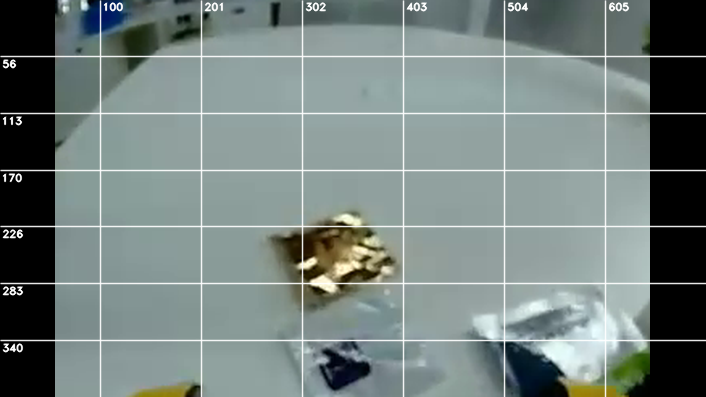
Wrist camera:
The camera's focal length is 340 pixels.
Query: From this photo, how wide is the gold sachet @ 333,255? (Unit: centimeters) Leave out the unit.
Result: 6.2
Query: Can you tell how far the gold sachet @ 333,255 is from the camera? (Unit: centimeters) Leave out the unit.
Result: 21.0
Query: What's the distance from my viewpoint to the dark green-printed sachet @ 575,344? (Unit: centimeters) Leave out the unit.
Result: 16.6
